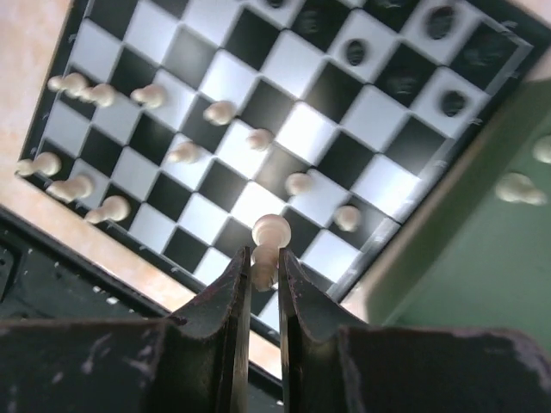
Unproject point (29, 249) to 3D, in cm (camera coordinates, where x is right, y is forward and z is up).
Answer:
(-23.3, 31.6, -3.8)

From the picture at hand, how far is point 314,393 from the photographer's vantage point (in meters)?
0.057

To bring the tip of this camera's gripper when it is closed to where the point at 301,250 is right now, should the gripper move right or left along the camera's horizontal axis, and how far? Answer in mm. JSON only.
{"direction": "right", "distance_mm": 23}

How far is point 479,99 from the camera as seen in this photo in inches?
8.05

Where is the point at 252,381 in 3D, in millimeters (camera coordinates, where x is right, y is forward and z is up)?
(-21, 311, -160)

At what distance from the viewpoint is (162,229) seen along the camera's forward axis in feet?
0.880

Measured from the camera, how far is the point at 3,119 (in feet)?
0.933

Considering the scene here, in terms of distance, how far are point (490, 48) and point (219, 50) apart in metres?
0.166

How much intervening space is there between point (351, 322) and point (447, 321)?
231 mm

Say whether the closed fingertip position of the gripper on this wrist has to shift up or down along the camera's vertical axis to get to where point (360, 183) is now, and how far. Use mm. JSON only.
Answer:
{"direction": "up", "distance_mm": 38}

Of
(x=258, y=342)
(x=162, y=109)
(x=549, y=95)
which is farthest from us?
(x=258, y=342)

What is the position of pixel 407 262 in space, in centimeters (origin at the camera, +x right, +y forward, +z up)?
(9.0, 22.9, -3.6)

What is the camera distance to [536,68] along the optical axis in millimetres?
206

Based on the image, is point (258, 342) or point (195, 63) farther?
point (258, 342)

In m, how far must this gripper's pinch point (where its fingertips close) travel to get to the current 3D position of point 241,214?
0.107

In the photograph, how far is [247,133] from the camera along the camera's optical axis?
235mm

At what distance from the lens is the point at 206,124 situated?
238 millimetres

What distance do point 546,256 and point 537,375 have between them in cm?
26.4

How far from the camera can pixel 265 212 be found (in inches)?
9.79

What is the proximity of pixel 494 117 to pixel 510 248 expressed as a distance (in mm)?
96

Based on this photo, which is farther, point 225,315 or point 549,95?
point 549,95

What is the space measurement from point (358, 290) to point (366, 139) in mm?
119

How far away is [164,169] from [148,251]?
7.2 centimetres

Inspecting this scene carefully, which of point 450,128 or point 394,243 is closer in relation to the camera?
point 450,128

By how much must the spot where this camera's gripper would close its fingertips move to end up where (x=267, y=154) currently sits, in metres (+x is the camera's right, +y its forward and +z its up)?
(-0.002, 0.087, 0.059)

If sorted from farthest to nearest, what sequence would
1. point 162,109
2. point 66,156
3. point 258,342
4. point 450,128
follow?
point 258,342, point 66,156, point 162,109, point 450,128

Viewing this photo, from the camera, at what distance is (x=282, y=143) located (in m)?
0.232
